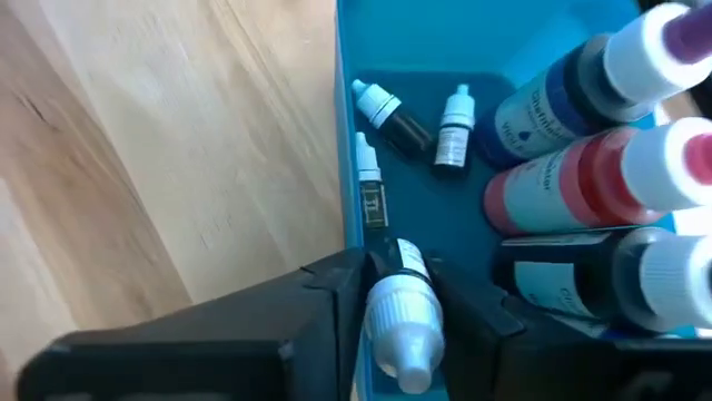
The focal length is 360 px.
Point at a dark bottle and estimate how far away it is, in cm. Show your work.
Position in the image: (624, 277)
Endpoints: (602, 232), (602, 320)
Size in the image = 320 - 232 = 88 px
Physical size ≈ 3.0 cm
Depth = focal length * physical size / size in the image = 360 * 3.0 / 88 = 12.3 cm
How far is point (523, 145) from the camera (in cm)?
16.2
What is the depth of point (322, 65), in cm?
18.0
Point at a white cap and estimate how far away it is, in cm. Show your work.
Position in the image: (675, 261)
Endpoints: (675, 236), (675, 325)
Size in the image = 325 - 236 = 89 px
Physical size ≈ 2.7 cm
Depth = focal length * physical size / size in the image = 360 * 2.7 / 89 = 10.9 cm
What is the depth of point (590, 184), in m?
0.12
